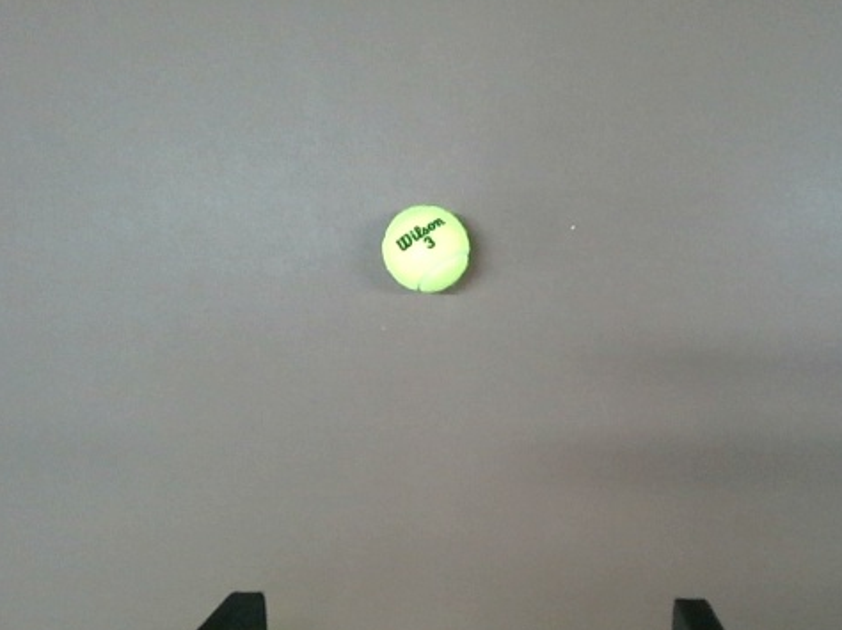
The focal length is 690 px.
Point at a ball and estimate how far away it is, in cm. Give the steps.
Position in the image: (427, 236)
Endpoints: (382, 249), (469, 249)
Size in the image = 469 − 382 = 87 px
True size ≈ 6.8 cm
Depth = focal length × true size / size in the image = 690 × 6.8 / 87 = 53.9 cm
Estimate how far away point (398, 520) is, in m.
0.627
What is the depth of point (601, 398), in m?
0.610
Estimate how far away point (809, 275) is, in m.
0.594
